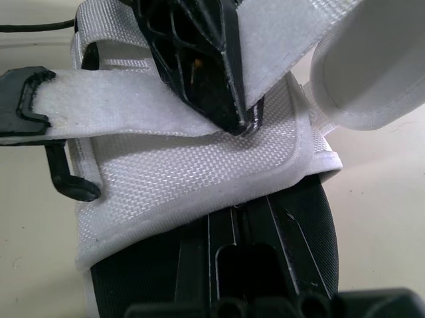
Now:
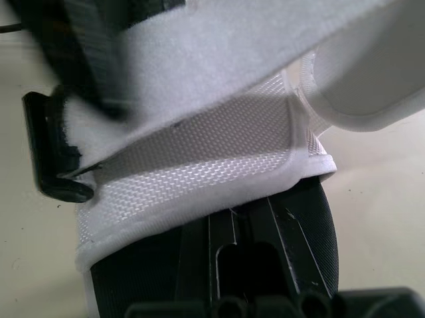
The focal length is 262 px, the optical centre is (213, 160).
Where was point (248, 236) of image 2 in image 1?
on the gripper
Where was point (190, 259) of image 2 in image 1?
on the gripper
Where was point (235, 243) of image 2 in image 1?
on the gripper
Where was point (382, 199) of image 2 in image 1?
[383, 199]
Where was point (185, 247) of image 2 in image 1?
on the gripper
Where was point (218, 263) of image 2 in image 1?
on the gripper
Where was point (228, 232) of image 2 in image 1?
on the gripper
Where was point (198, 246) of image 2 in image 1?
on the gripper
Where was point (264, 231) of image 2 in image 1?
on the gripper
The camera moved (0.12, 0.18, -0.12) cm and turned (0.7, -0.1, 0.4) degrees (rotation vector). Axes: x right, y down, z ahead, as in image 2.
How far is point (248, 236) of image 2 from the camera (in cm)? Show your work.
Match in image 1: it moves with the camera, so can't triangulate
Depth by eye ≈ 6.6 cm
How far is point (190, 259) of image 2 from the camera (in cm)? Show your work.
Match in image 1: it moves with the camera, so can't triangulate
Depth by eye ≈ 6.1 cm
